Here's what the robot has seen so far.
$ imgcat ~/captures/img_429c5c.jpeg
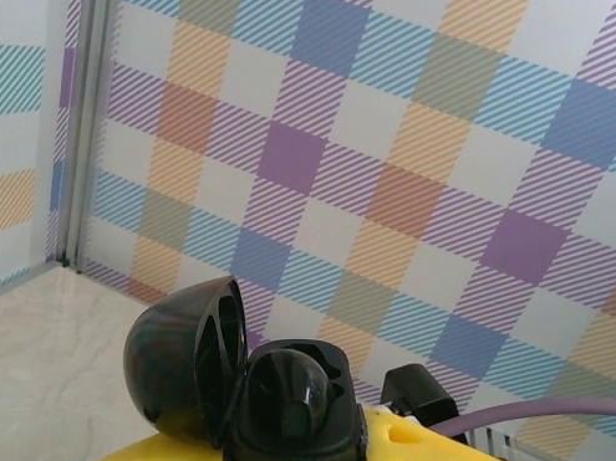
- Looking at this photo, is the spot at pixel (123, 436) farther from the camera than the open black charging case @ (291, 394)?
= Yes.
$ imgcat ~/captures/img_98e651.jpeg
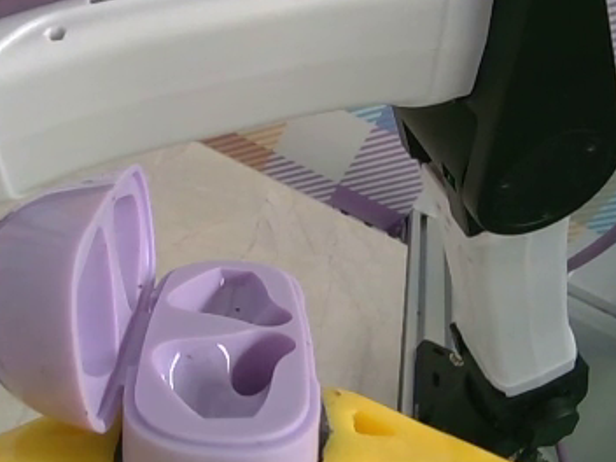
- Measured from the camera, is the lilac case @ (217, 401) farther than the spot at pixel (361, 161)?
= No.
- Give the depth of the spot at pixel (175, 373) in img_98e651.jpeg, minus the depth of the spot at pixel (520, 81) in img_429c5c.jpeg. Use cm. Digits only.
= -55.5
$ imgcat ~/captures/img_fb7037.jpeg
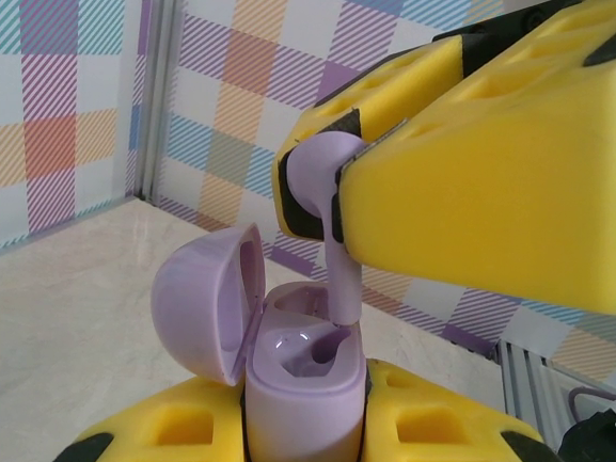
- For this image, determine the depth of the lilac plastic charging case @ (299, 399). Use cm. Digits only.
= 6.0
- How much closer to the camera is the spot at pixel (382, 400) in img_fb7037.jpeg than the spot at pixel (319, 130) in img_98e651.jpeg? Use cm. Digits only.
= 72.7
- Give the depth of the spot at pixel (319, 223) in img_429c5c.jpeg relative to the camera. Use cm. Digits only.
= 75.1
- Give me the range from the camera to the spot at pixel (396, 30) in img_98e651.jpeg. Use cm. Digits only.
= 22.1
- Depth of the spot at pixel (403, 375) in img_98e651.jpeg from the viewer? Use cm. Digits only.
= 62.4
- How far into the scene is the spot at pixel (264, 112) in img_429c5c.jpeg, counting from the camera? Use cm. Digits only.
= 72.2
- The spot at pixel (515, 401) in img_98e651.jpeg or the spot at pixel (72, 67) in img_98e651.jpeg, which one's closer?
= spot at pixel (72, 67) in img_98e651.jpeg
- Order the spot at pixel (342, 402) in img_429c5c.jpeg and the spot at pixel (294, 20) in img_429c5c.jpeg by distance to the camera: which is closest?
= spot at pixel (342, 402) in img_429c5c.jpeg
